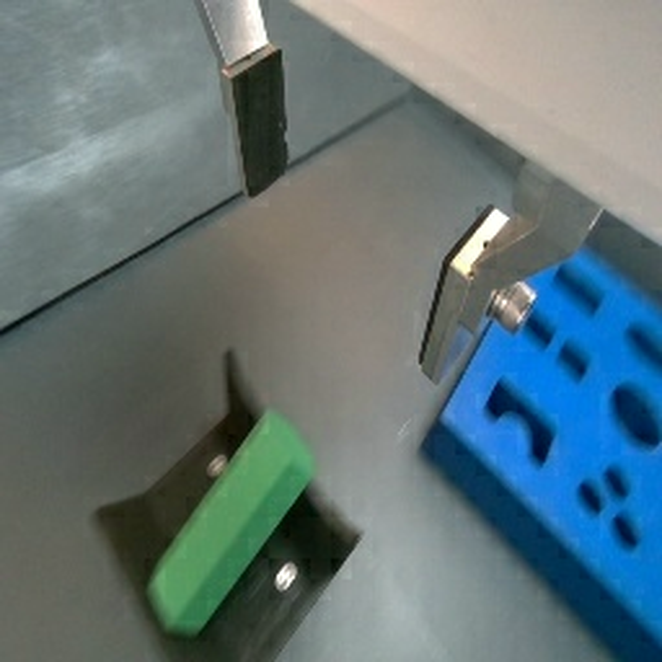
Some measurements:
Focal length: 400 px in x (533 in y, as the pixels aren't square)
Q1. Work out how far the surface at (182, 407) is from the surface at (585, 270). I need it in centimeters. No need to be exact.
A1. Around 39 cm

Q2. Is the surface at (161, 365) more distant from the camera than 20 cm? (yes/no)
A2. Yes

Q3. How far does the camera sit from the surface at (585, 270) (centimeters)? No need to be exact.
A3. Around 39 cm

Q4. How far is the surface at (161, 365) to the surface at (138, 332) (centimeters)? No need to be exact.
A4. Around 3 cm

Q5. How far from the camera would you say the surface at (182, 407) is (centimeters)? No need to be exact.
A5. Around 32 cm

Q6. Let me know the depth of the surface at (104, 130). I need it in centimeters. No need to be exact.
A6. Around 35 cm

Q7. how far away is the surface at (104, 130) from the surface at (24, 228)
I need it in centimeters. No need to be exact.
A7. Around 9 cm

